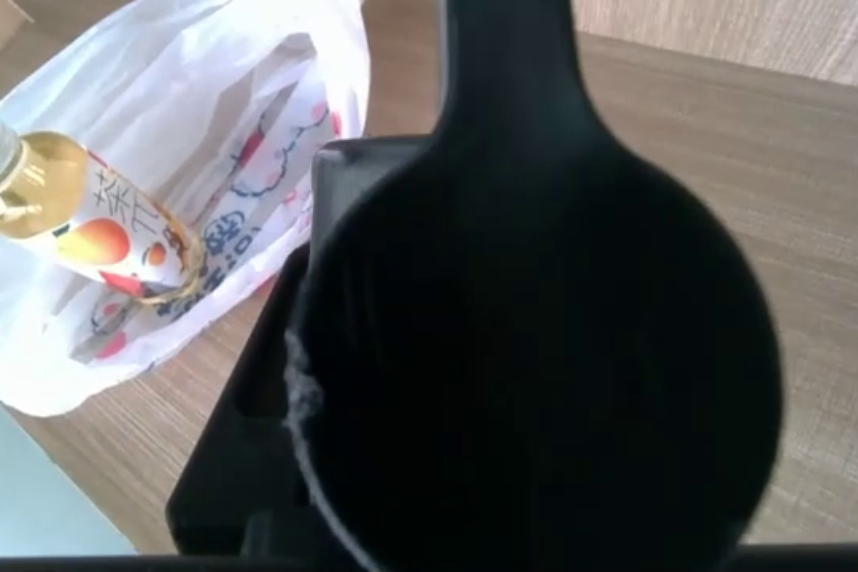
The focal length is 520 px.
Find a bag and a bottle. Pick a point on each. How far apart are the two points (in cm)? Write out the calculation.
Bag: at (204, 89), depth ≈ 42.4 cm
Bottle: at (54, 199), depth ≈ 29.1 cm
Difference across the image ≈ 12.0 cm
Depth difference = 42.4 − 29.1 = 13.3 cm
Straight-line distance = √(difference across the image² + depth difference²) = √(12.0² + 13.3²) = 17.9 cm
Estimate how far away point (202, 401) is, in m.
0.365
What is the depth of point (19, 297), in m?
0.383
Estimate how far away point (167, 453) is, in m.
0.357
